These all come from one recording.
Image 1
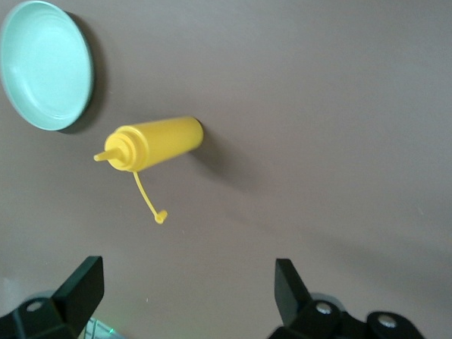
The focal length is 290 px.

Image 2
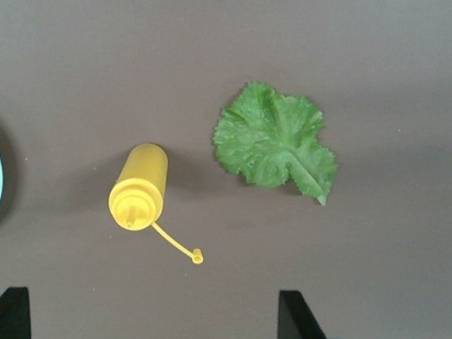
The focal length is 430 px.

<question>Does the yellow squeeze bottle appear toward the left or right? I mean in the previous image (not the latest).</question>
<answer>left</answer>
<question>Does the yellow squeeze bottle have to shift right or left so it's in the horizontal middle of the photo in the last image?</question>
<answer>right</answer>
